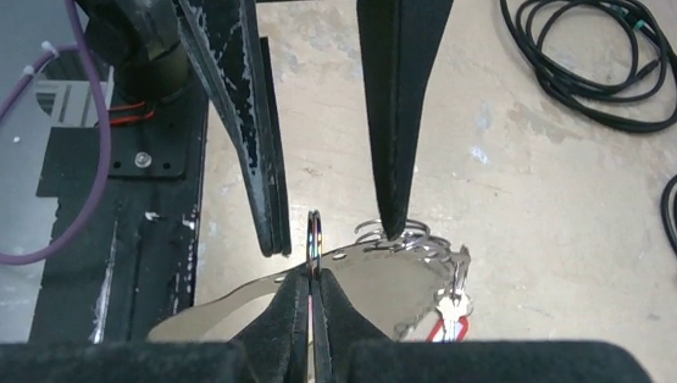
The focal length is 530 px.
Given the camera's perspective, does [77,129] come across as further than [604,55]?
No

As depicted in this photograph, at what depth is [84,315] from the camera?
0.380 meters

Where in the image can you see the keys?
(451, 309)

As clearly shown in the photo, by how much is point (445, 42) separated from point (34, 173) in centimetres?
40.8

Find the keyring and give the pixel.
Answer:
(427,248)

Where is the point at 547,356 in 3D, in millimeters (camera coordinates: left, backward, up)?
(-13, -35, -11)

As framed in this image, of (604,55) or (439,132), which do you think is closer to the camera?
(439,132)

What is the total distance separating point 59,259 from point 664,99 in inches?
23.21

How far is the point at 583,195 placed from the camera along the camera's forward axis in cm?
48.8

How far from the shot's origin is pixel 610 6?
0.599 m

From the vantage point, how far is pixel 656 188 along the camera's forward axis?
1.645 feet

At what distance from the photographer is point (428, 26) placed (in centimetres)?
11.5

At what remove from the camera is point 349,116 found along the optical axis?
1.618 ft

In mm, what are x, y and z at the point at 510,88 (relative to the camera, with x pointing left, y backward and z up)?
(-172, -533, 104)

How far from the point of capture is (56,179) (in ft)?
1.382

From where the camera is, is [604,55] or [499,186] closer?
[499,186]

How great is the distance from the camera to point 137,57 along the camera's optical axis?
1.240 feet

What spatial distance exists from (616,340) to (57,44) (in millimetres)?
550

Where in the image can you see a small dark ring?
(314, 229)

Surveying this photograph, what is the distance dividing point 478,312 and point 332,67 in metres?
0.262
